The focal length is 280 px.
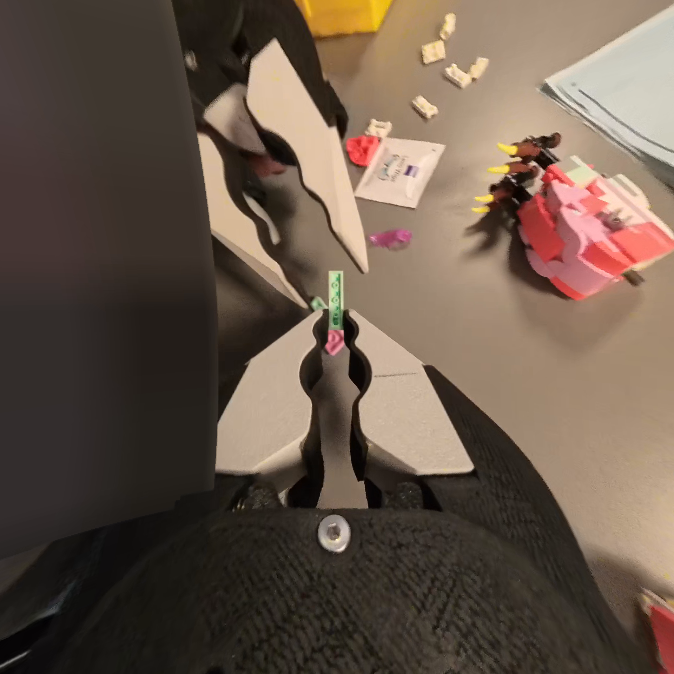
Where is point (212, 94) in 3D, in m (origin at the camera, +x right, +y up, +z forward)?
(-0.059, 0.115, 0.135)

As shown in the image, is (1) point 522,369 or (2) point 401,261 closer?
(1) point 522,369

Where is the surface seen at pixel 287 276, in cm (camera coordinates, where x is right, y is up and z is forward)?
(-2.6, 3.2, 14.7)

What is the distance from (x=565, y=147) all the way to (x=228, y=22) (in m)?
0.20

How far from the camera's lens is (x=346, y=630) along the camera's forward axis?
40 millimetres

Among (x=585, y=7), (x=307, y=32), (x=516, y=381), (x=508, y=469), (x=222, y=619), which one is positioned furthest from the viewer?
(x=585, y=7)

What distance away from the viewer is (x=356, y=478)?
0.528ft

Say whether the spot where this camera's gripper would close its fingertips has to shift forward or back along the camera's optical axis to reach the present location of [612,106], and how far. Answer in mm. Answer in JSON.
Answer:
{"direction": "forward", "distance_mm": 28}

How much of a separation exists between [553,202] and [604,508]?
5.77 inches

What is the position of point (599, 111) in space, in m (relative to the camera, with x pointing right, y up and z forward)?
(0.169, 0.145, 0.183)

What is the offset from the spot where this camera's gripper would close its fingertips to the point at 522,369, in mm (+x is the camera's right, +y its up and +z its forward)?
(101, -31, 0)

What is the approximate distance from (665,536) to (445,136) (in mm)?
259

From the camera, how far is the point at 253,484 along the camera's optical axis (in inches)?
2.47

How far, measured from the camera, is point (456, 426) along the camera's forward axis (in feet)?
0.24

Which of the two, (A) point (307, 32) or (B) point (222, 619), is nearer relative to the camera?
(B) point (222, 619)

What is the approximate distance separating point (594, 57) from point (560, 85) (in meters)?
0.03

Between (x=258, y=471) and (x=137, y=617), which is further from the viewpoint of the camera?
(x=258, y=471)

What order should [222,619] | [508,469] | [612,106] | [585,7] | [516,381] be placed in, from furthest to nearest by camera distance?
1. [585,7]
2. [612,106]
3. [516,381]
4. [508,469]
5. [222,619]

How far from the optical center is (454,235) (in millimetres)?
188

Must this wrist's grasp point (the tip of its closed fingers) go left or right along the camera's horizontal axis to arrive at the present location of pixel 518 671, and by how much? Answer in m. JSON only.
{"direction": "right", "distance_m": 0.024}

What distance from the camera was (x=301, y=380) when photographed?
0.09 metres

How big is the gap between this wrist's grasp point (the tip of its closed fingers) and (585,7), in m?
0.30

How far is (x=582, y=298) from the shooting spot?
0.498 ft

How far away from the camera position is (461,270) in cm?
18.0

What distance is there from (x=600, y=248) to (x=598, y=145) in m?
0.10

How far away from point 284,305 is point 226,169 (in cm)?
9.4

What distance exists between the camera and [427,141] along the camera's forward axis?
216mm
